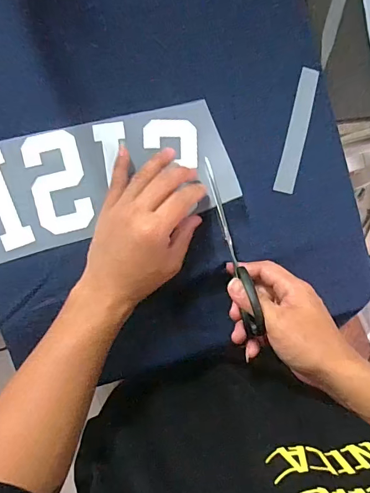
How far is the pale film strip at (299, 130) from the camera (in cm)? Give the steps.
Edge pixels: (312, 68), (282, 193)
Real size ≈ 13.6 cm
Size in the image = √((312 - 282)² + (193 - 68)²) = 129 px
Focal length ≈ 400 px
Distance from the camera = focal length × real size / size in the image = 400 × 13.6 / 129 = 42.2 cm
